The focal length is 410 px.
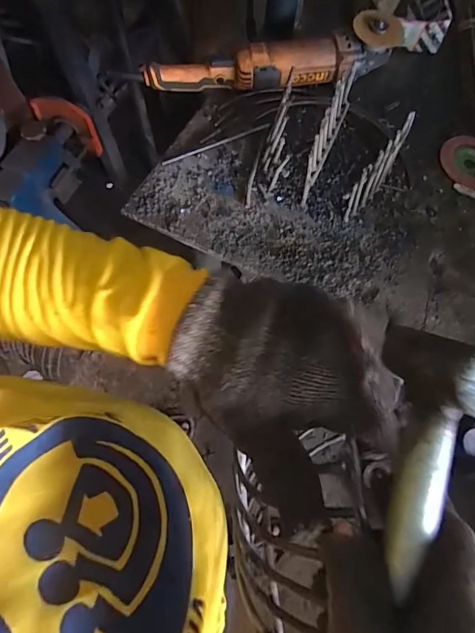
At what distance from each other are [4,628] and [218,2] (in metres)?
1.301

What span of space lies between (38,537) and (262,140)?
1.616 ft

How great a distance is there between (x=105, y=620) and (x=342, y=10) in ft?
2.888

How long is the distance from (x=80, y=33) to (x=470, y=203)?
1.052 metres

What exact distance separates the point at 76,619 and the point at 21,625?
0.088 ft

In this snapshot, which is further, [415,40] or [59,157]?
[59,157]

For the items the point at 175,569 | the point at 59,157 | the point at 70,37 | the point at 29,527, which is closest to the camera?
the point at 29,527

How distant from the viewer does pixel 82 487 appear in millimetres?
268

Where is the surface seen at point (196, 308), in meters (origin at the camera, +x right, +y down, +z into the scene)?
(-0.022, -0.007, 0.240)

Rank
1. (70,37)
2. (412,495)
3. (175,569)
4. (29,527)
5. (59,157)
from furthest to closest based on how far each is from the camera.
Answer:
(59,157) → (70,37) → (175,569) → (29,527) → (412,495)

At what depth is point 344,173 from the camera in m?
0.538

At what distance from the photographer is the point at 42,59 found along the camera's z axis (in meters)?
1.167

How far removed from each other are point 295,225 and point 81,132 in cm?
97.2

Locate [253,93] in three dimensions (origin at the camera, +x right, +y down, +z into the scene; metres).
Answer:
(0.026, -0.346, 0.577)

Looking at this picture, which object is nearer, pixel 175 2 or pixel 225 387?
pixel 225 387

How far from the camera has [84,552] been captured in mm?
245

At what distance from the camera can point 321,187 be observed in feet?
1.722

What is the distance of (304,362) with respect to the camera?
0.748 ft

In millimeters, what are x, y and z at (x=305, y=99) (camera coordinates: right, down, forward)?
(108, -339, 578)

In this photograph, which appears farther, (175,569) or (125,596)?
(175,569)

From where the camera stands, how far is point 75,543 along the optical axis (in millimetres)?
244

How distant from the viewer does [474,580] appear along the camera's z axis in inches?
7.61

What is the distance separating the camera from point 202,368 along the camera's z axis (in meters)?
0.246
